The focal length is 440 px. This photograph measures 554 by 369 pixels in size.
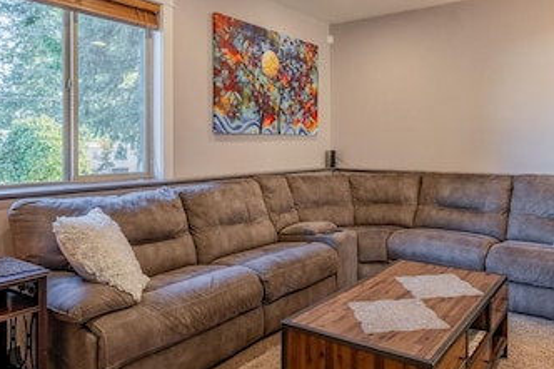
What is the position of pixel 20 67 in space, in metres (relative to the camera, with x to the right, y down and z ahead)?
(-1.45, -0.69, 2.70)

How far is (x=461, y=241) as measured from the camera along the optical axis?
11.0ft

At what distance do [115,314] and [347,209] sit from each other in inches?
101

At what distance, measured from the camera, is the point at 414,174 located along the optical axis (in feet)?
13.9

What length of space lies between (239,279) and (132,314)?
0.64 m

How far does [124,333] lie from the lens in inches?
80.3

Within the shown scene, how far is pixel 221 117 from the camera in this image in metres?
3.74

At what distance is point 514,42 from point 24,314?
4.03 m

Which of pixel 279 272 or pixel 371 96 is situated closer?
pixel 279 272

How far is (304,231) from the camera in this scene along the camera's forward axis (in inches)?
136

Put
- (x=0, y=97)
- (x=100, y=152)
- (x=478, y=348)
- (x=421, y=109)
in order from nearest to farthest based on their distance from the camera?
1. (x=478, y=348)
2. (x=0, y=97)
3. (x=100, y=152)
4. (x=421, y=109)

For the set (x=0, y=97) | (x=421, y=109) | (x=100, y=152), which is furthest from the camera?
(x=421, y=109)

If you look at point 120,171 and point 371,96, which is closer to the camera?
point 120,171

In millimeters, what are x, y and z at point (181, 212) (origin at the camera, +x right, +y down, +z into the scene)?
(-603, 173, 3008)

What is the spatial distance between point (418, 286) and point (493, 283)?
0.42m

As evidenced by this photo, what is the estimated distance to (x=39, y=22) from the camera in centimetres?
275

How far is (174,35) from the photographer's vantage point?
338cm

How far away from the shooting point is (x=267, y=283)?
273cm

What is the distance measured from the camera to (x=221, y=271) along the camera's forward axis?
2665 millimetres

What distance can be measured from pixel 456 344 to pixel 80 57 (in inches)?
108

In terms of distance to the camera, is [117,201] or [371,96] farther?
[371,96]

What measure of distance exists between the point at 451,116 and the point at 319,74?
1.52 m

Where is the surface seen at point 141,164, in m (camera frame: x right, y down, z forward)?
(-0.97, -0.16, 3.39)
